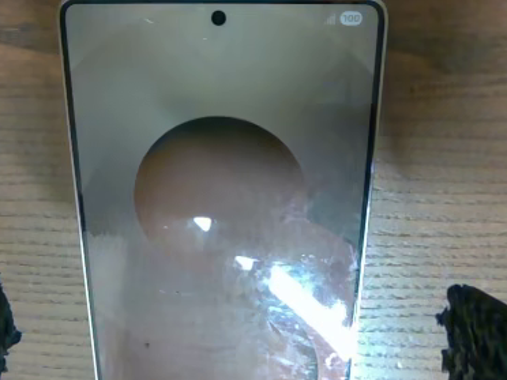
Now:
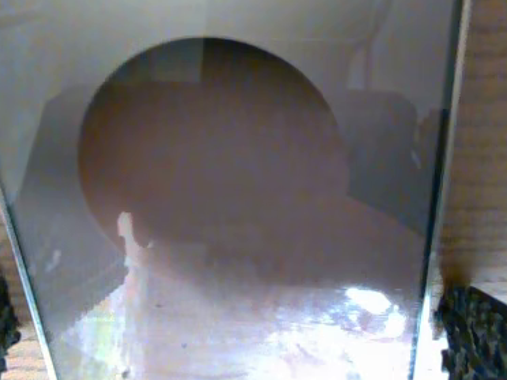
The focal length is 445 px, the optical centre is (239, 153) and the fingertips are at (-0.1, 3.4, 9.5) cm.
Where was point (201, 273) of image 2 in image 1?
[208, 269]
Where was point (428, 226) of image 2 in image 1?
[359, 242]
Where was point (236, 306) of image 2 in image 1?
[231, 295]
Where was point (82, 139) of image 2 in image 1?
[139, 173]
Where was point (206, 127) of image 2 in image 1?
[221, 170]
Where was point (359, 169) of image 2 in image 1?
[317, 203]
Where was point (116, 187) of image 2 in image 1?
[159, 207]
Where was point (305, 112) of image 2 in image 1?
[285, 164]
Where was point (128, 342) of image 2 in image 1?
[152, 320]
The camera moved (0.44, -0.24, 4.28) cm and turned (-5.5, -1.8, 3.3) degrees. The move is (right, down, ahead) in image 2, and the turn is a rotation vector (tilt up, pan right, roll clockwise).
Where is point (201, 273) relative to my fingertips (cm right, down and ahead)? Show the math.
In image 1: (208, 269)
Lens distortion: small
Without the rotation = (208, 269) rotated by (5.5, 1.8, -3.3) degrees = (228, 225)
Disparity in y = 225 - 273 = -48 px
Pixels from centre = 225 - 153 = 72 px
Depth = (focal length × move down - pixels from centre × move ahead) / disparity = (445 × (-0.24) - 72 × 4.28) / (-48) = (-106.8 - 308.16) / (-48) = -414.96 / (-48) = 8.6 cm
Right of the camera = (x - centre x) × depth / focal length = (201 - 239) × 8.6 / 445 = -0.7 cm
Down from the camera = (y - centre y) × depth / focal length = (273 - 153) × 8.6 / 445 = 2.3 cm
From the fingertips = (right, down, depth) - fingertips = (-0.7, 2.3, 8.6) - (-0.1, 3.4, 9.5) = (-0.6, -1.1, -0.9) cm
Would closing now pinch that exact spot? maybe
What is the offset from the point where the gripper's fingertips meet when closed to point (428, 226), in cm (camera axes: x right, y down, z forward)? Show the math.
In image 1: (359, 242)
Lens distortion: small
Without the rotation = (359, 242) rotated by (5.5, 1.8, -3.3) degrees = (376, 192)
Disparity in x = 376 - 428 = -52 px
Pixels from centre = 376 - 239 = 137 px
Depth = (focal length × move right - pixels from centre × move ahead) / disparity = (445 × 0.44 - 137 × 4.28) / (-52) = (195.8 - 586.36) / (-52) = -390.56 / (-52) = 7.5 cm
Right of the camera = (x - centre x) × depth / focal length = (428 - 239) × 7.5 / 445 = 3.2 cm
Down from the camera = (y - centre y) × depth / focal length = (226 - 153) × 7.5 / 445 = 1.2 cm
From the fingertips = (right, down, depth) - fingertips = (3.2, 1.2, 7.5) - (-0.1, 3.4, 9.5) = (3.3, -2.2, -2.0) cm
Would closing now pinch that exact spot? no
